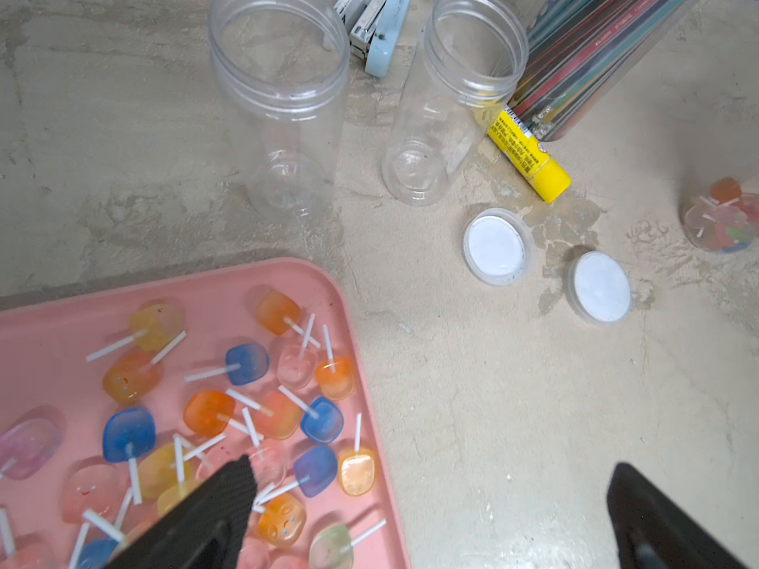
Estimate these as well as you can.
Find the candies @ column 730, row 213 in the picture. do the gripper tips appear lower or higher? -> Lower.
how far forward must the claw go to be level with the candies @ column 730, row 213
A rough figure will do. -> 24 cm.
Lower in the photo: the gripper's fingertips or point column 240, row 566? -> Point column 240, row 566.
